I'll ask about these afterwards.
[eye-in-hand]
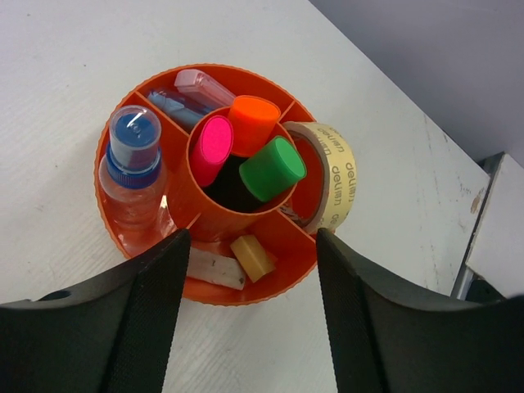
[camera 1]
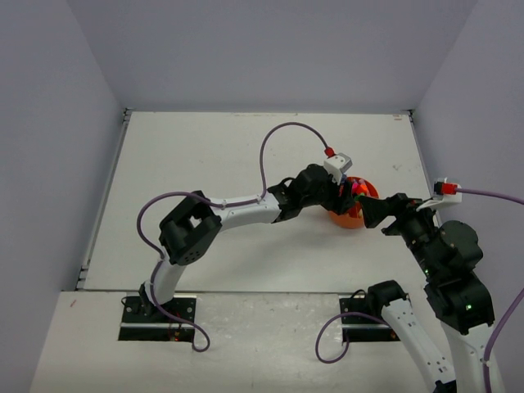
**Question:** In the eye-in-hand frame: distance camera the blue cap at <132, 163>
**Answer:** Roughly 4.8 inches.

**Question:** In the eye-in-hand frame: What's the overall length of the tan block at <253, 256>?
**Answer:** Roughly 1.2 inches.

